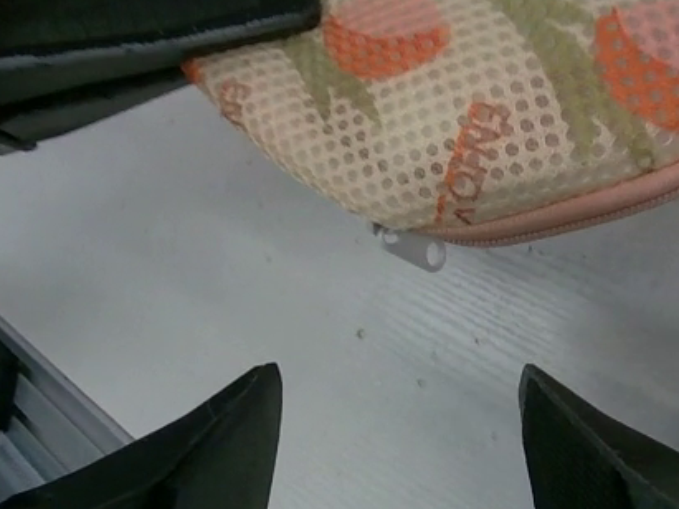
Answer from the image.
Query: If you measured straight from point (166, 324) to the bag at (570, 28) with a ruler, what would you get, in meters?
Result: Roughly 0.262 m
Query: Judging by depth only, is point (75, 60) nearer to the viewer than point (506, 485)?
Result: Yes
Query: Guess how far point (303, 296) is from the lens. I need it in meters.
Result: Roughly 0.270 m
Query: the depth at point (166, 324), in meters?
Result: Roughly 0.331 m
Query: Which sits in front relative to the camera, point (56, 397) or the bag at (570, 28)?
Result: The bag at (570, 28)
